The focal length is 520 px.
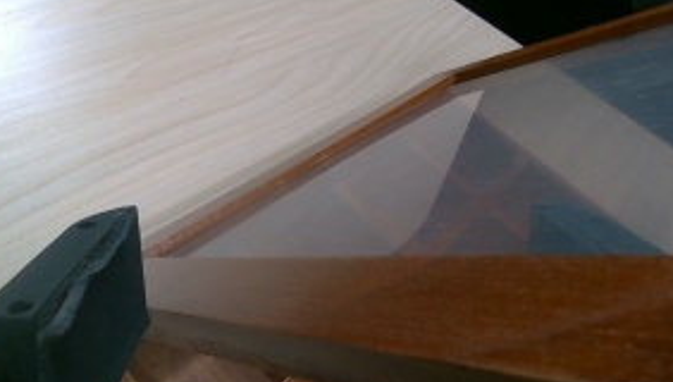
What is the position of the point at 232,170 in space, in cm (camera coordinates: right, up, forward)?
(-6.1, 1.2, 30.0)

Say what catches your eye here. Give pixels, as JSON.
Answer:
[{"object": "glass lid", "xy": [542, 311]}]

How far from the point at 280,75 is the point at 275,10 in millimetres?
91

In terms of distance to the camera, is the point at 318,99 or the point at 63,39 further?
the point at 318,99

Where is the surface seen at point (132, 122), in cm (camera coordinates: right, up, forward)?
(-12.1, 4.0, 29.6)

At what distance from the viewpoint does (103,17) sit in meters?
0.35

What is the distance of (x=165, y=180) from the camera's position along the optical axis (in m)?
0.28

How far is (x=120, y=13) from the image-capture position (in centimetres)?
36.2

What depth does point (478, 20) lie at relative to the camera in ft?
1.86

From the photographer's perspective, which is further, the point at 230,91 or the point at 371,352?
the point at 230,91

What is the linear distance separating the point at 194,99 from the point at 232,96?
0.03m

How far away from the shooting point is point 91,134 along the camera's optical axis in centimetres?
27.9

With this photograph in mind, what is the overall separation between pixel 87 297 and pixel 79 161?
0.732ft

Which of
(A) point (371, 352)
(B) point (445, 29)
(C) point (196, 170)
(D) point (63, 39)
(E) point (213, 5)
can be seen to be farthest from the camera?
(B) point (445, 29)

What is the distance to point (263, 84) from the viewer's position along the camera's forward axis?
36.4 cm

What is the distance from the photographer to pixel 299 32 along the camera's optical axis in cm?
42.7

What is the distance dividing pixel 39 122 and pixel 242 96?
0.419 ft

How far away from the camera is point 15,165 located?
248 millimetres
